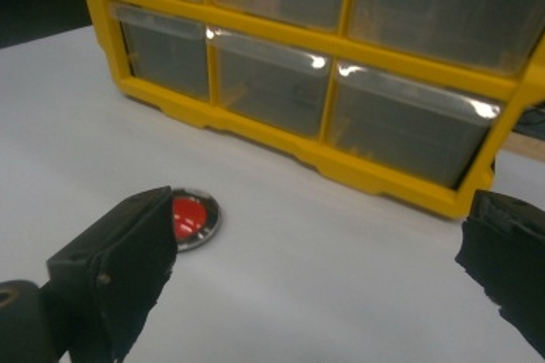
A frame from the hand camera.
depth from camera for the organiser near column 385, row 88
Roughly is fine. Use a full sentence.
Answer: The distance from the camera to the organiser near column 385, row 88 is 0.24 meters.
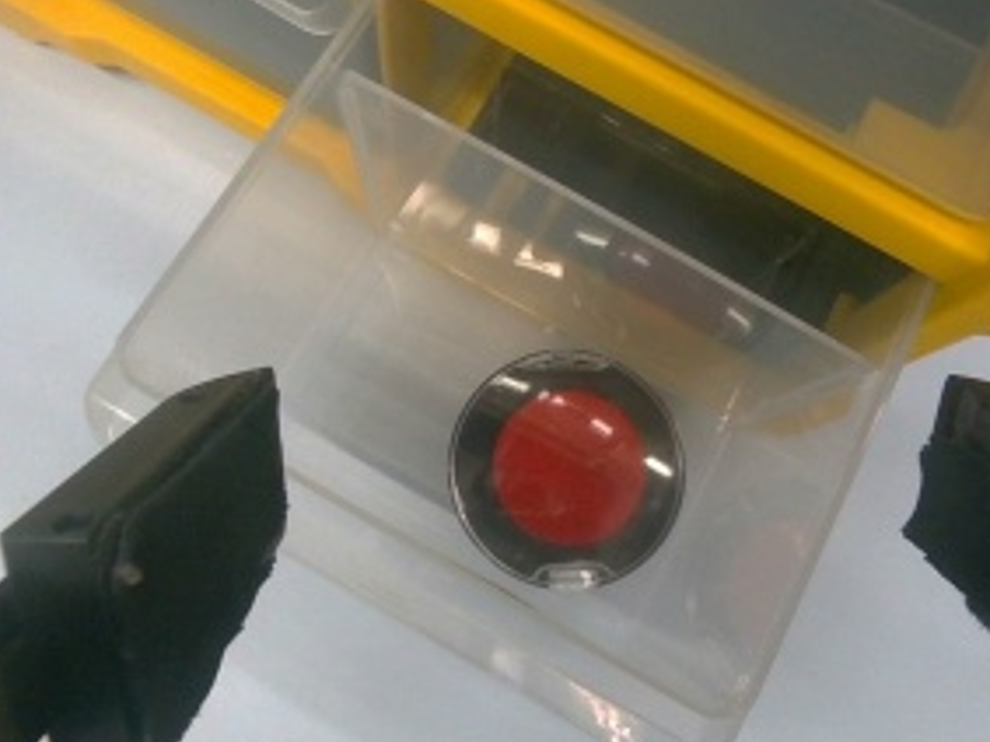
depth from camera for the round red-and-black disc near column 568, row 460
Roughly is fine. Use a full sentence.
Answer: The distance from the camera to the round red-and-black disc near column 568, row 460 is 0.19 meters.
